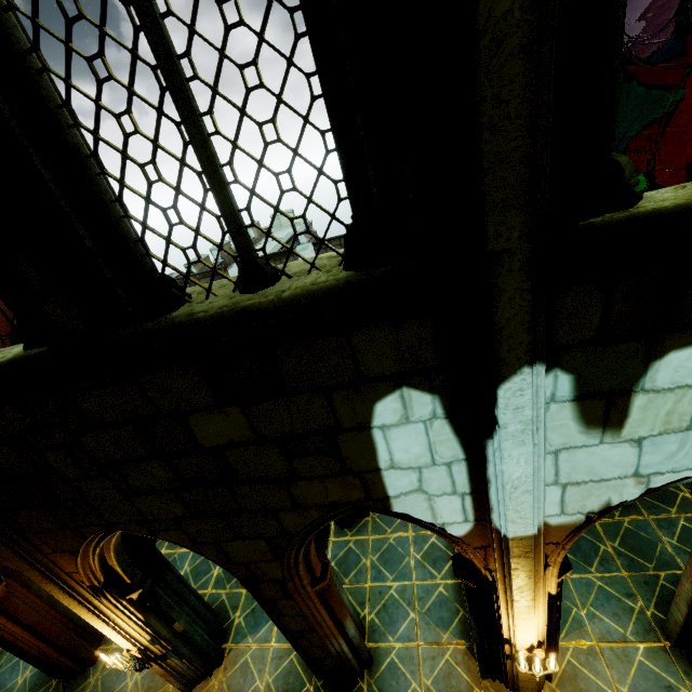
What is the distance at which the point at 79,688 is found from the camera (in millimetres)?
7039

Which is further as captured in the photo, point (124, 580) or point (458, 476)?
point (124, 580)

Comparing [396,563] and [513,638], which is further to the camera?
[396,563]

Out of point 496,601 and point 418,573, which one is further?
point 418,573

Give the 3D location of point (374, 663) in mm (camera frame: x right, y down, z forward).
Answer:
(507, 5618, 6125)

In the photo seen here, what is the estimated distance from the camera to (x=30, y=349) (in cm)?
283

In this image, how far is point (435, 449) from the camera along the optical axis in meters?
2.95

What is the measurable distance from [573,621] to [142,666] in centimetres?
731

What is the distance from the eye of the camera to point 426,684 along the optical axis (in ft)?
18.8

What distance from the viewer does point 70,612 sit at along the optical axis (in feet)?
23.7

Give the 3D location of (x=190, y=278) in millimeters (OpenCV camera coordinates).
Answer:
(-1188, -517, 2648)

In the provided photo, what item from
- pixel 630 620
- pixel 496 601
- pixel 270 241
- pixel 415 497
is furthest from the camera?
pixel 270 241

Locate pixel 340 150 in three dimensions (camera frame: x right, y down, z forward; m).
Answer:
(-0.04, -1.17, 2.07)

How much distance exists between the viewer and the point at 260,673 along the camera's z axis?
6.46 m

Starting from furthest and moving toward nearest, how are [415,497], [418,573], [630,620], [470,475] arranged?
[418,573] → [630,620] → [415,497] → [470,475]

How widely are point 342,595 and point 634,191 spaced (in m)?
6.45

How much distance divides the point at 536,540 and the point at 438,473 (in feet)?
4.10

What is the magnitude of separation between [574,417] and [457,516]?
4.84 ft

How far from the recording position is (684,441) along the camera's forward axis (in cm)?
268

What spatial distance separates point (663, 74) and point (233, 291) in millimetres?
30427

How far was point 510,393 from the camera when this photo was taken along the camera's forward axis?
241 cm

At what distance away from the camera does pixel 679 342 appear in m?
2.26

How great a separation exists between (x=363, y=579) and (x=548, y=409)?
6.63m
